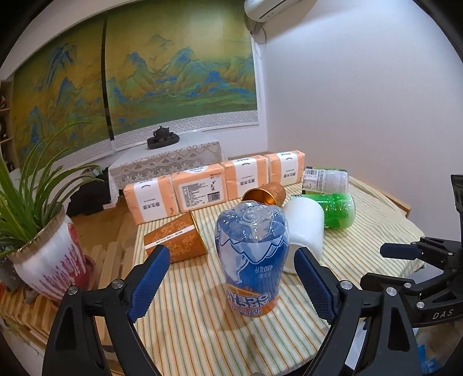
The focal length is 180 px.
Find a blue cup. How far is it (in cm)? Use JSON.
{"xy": [252, 260], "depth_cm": 12.6}
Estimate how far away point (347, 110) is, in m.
0.837
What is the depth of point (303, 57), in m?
0.976
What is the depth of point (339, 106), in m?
0.877
